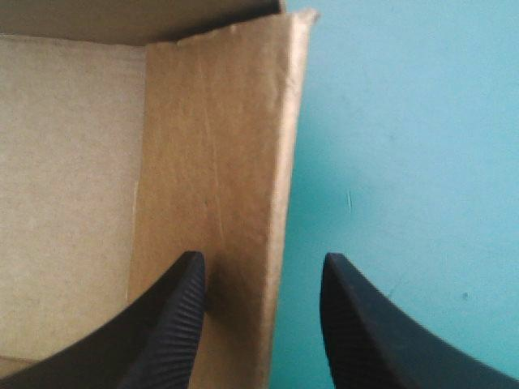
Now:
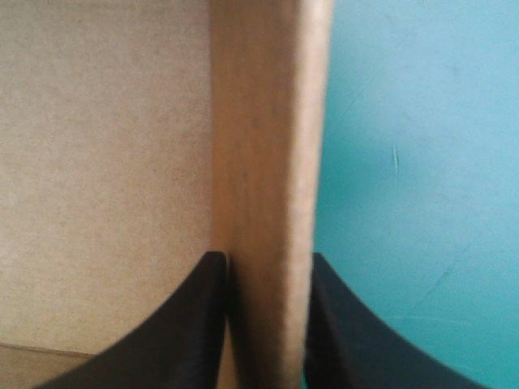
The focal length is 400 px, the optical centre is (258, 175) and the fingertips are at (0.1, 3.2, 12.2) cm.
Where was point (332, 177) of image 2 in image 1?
[297, 214]
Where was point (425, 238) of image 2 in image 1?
[372, 265]
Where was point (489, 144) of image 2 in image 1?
[419, 193]
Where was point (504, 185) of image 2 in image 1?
[431, 225]
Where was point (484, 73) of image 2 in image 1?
[415, 142]
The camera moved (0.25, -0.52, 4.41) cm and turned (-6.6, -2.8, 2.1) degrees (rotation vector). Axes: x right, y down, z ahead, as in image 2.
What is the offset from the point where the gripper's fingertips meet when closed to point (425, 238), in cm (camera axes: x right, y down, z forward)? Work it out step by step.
Match in image 1: (372, 265)
Lens distortion: small
With the camera's turn undone = (372, 265) rotated by (6.6, 2.8, -2.1) degrees = (394, 214)
Disparity in x = 394 − 425 = -31 px
Pixels from centre = 394 − 258 = 136 px
Depth = (focal length × move right − pixels from centre × move ahead) / disparity = (400 × 0.25 − 136 × 4.41) / (-31) = (100 − 599.76) / (-31) = -499.76 / (-31) = 16.1 cm
Right of the camera = (x − centre x) × depth / focal length = (425 − 258) × 16.1 / 400 = 6.7 cm
Down from the camera = (y − centre y) × depth / focal length = (238 − 175) × 16.1 / 400 = 2.5 cm
Offset = (right, down, depth) − fingertips = (6.7, 2.5, 16.1) − (0.1, 3.2, 12.2) = (6.6, -0.7, 3.9) cm
Between the fingers? no
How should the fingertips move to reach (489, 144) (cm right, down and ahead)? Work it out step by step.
Match in image 1: (419, 193)
Lens distortion: small
With the camera's turn undone = (419, 193) rotated by (6.6, 2.8, -2.1) degrees = (442, 140)
Disparity in x = 442 − 489 = -47 px
Pixels from centre = 442 − 258 = 184 px
Depth = (focal length × move right − pixels from centre × move ahead) / disparity = (400 × 0.25 − 184 × 4.41) / (-47) = (100 − 811.44) / (-47) = -711.44 / (-47) = 15.1 cm
Right of the camera = (x − centre x) × depth / focal length = (489 − 258) × 15.1 / 400 = 8.7 cm
Down from the camera = (y − centre y) × depth / focal length = (144 − 175) × 15.1 / 400 = -1.2 cm
Offset = (right, down, depth) − fingertips = (8.7, -1.2, 15.1) − (0.1, 3.2, 12.2) = (8.6, -4.4, 2.9) cm
Between the fingers? no
